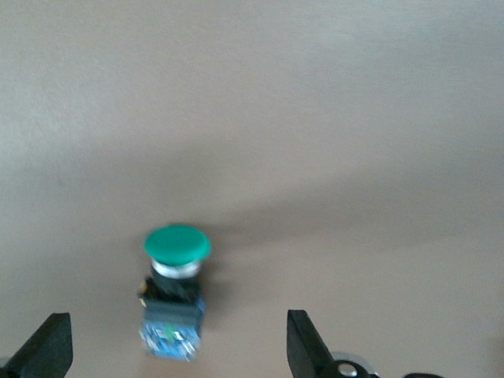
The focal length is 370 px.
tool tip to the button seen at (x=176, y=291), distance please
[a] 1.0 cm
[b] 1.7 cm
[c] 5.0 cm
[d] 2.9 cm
c
